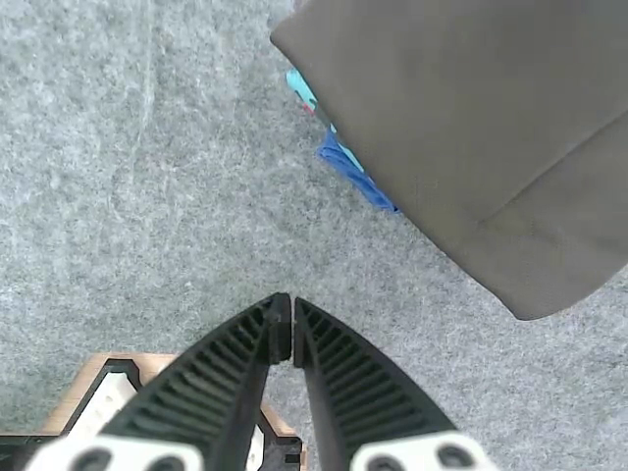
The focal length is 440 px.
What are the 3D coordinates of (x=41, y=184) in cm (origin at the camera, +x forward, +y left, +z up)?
(22.0, 13.2, 2.4)

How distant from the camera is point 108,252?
231 millimetres

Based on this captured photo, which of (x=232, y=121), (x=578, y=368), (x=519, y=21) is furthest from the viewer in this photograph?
(x=578, y=368)

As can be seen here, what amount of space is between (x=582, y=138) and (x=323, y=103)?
0.315 feet

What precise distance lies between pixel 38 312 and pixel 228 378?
19.0 cm

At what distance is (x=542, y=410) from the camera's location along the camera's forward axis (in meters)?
0.279

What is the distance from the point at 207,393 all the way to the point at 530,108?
0.149 metres

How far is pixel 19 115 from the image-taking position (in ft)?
0.691

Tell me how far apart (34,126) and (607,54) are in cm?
24.6

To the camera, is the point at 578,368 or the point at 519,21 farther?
the point at 578,368

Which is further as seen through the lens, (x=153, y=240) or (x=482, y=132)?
(x=153, y=240)

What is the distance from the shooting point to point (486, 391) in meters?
0.271

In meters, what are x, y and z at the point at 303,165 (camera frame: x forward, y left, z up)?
(0.227, 0.003, 0.034)

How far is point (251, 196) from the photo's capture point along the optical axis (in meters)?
0.229

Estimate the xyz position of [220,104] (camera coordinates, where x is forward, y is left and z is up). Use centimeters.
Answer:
(21.6, 4.4, 6.2)

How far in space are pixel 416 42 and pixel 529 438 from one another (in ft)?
0.832

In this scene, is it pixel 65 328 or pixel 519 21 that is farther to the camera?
pixel 65 328

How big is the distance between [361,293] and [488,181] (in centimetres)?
10.3

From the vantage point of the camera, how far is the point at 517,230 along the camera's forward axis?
0.173 m

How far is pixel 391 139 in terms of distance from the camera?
0.547ft

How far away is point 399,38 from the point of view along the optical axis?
0.539 ft

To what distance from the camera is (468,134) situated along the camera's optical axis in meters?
0.167

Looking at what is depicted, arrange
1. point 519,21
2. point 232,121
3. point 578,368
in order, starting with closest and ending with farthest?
1. point 519,21
2. point 232,121
3. point 578,368
